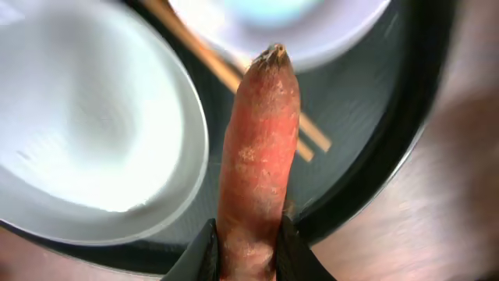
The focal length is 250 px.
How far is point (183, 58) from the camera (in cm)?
17.3
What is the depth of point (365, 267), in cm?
26.7
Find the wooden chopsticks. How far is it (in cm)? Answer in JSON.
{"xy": [313, 133], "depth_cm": 20.0}
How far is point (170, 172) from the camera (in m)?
0.206
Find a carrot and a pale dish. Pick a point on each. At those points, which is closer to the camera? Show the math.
Carrot: pixel (259, 148), depth ~ 7.4 cm
Pale dish: pixel (86, 133), depth ~ 18.7 cm
Compare the depths: 7.4 < 18.7
Answer: carrot
